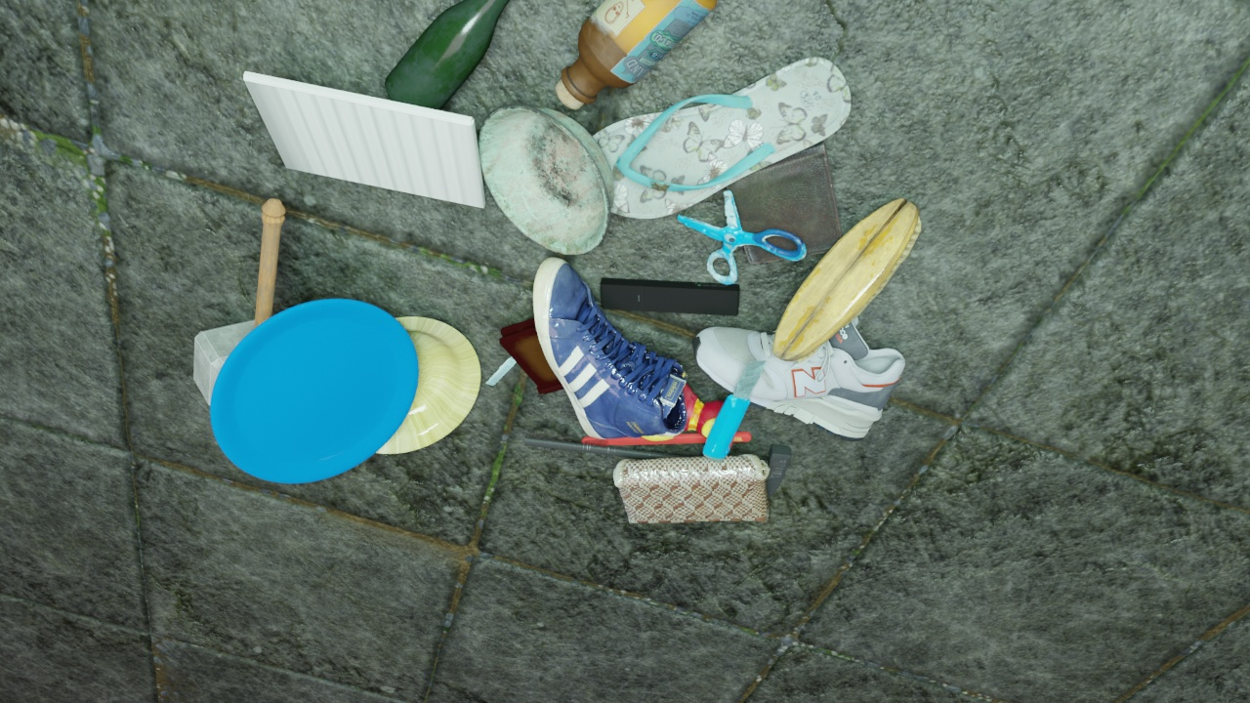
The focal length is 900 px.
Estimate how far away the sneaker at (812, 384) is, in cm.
96.1
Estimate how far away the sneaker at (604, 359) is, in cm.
95.4
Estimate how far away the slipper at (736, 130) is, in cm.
81.9
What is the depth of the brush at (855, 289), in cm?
87.8
